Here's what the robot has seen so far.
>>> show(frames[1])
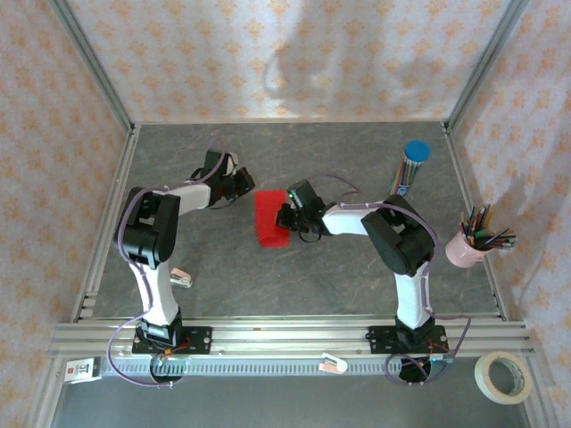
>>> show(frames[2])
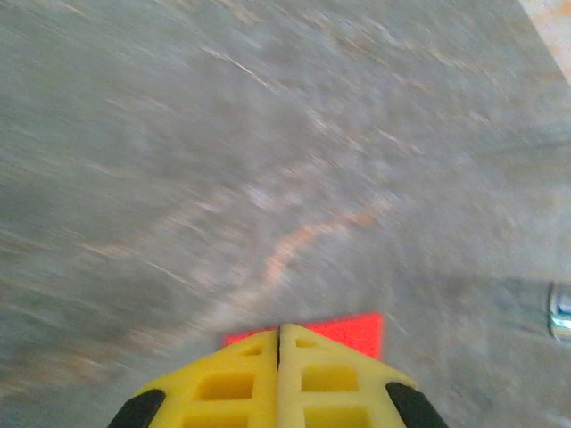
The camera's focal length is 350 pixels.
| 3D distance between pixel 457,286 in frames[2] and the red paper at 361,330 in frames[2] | 11.0 centimetres. |
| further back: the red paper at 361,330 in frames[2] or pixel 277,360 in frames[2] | The red paper at 361,330 in frames[2]. |
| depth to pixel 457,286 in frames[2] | 24.6 centimetres. |
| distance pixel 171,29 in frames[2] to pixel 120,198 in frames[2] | 5.8 centimetres. |
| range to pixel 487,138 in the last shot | 28.7 centimetres. |
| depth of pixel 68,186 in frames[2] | 9.5 centimetres. |
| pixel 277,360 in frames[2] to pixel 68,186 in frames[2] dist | 7.2 centimetres. |
